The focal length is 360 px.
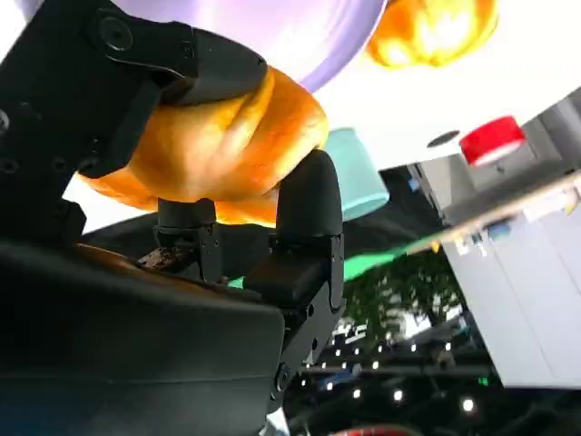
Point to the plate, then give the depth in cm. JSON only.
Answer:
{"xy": [300, 37], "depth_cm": 24.6}

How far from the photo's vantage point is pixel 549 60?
16.87 inches

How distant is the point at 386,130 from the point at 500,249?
1859mm

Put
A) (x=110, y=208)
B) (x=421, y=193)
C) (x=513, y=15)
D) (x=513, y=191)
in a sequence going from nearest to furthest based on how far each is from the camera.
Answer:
(x=513, y=15) < (x=110, y=208) < (x=421, y=193) < (x=513, y=191)

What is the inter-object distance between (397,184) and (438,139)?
43.8cm

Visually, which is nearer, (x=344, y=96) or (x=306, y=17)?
(x=306, y=17)

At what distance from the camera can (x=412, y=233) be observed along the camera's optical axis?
0.999m

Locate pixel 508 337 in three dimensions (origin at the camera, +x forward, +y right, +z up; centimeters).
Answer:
(207.3, 128.4, -68.3)

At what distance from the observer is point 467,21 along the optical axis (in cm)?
23.3

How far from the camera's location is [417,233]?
1006 mm

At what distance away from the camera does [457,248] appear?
218.0 centimetres

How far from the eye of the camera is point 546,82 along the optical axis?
0.495 meters

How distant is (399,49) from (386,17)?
2.3 cm

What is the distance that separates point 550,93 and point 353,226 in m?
0.494

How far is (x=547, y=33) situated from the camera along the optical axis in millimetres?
363

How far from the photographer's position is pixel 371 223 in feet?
3.103

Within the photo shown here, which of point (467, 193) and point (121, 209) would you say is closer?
point (121, 209)

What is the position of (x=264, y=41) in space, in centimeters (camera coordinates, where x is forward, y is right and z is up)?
(24.5, -1.8, 12.5)
